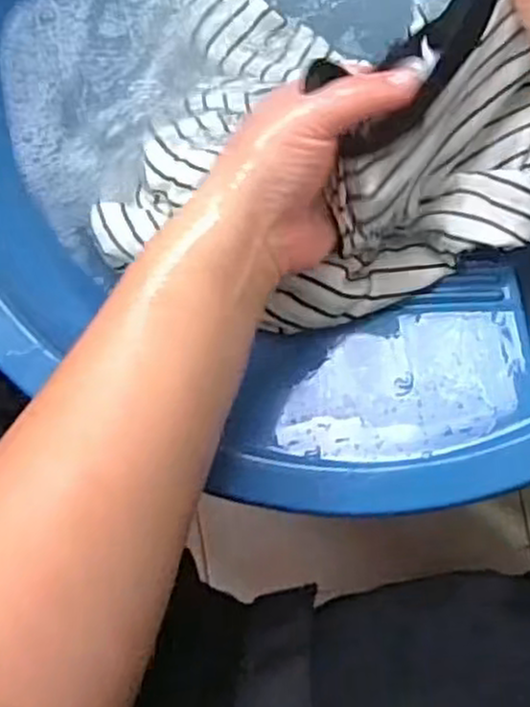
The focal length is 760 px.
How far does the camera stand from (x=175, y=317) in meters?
0.304

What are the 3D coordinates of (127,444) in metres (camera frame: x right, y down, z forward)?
(-0.048, 0.030, 0.292)

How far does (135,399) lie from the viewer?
29.7cm

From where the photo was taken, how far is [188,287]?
12.06 inches

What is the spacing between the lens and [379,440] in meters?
0.375

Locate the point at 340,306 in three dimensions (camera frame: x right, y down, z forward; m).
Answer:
(0.039, -0.024, 0.384)

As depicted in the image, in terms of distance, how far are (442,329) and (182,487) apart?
156 mm

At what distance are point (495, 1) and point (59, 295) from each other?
27.6 centimetres

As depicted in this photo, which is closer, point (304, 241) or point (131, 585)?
point (131, 585)

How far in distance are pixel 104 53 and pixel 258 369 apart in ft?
0.706

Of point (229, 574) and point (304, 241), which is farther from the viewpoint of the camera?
point (229, 574)

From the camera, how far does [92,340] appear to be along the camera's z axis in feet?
1.028

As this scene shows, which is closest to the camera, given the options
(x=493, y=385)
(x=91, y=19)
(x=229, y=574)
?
(x=493, y=385)

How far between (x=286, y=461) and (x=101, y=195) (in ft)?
0.629

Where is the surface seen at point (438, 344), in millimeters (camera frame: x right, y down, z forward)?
(89, -5, 387)

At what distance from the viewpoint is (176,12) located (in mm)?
436

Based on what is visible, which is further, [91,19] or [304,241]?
[91,19]

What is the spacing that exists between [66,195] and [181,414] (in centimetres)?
19.6

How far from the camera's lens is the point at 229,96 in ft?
1.413

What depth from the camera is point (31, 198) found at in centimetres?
44.2

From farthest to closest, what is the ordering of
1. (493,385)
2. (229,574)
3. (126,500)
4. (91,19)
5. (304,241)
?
(229,574), (91,19), (493,385), (304,241), (126,500)

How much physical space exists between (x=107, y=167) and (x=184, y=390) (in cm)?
19.5

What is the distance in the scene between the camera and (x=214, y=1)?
0.433m
